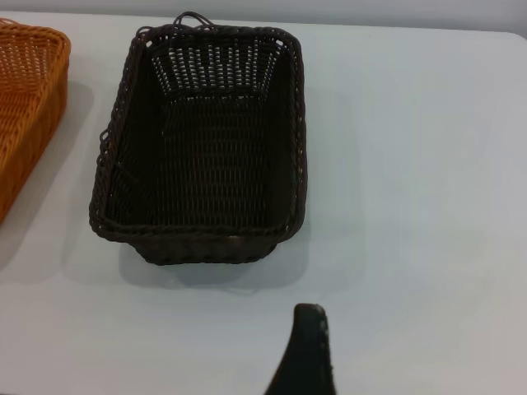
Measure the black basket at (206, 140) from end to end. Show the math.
Real span: about 27.5 cm
Opposite edges: (188, 263), (227, 26)
Apparent span = sqrt((227 - 188)^2 + (263 - 26)^2) = 240 px
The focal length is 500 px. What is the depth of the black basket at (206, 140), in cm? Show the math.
Distance = focal length * real span / apparent span = 500 * 27.5 / 240 = 57.3 cm
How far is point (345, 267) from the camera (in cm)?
51.7
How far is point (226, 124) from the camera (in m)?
0.618
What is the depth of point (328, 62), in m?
0.687
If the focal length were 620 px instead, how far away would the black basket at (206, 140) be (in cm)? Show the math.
Distance = focal length * real span / apparent span = 620 * 27.5 / 240 = 71.0 cm
